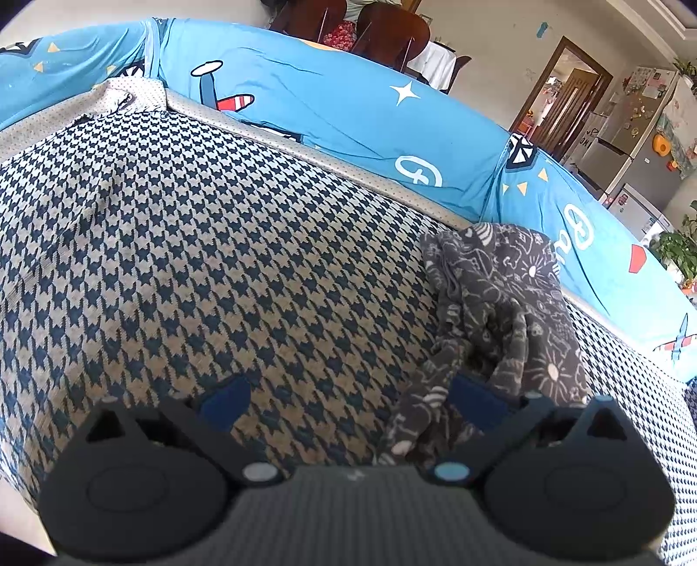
**Question:** Need depth of point (394, 68) from the camera. [mm]
**Answer:** approximately 1331 millimetres

**Question:** Between point (552, 294) and point (248, 112), how much farther out is the latter in mm?
**Answer:** approximately 99 millimetres

**Question:** Looking at this photo, what's the depth of point (485, 120) in mm?
**Answer:** approximately 434 millimetres

**Question:** Point (120, 324) is how far from the camera in mm?
**Answer:** approximately 191 millimetres

**Question:** Which one's nearer, point (406, 208) or point (405, 389)?
**Answer:** point (405, 389)

